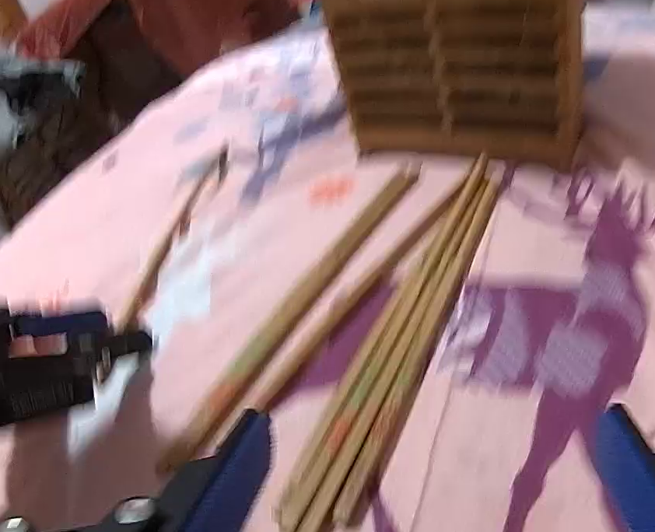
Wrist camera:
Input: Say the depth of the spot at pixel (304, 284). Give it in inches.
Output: around 9.5in
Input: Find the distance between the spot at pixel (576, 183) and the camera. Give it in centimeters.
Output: around 23.4cm
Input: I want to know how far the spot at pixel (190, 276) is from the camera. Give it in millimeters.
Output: around 283mm
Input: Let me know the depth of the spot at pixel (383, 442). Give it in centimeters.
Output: around 16.6cm
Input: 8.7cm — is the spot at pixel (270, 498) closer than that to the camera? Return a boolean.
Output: false
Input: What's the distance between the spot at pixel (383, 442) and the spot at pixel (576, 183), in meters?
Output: around 0.174m
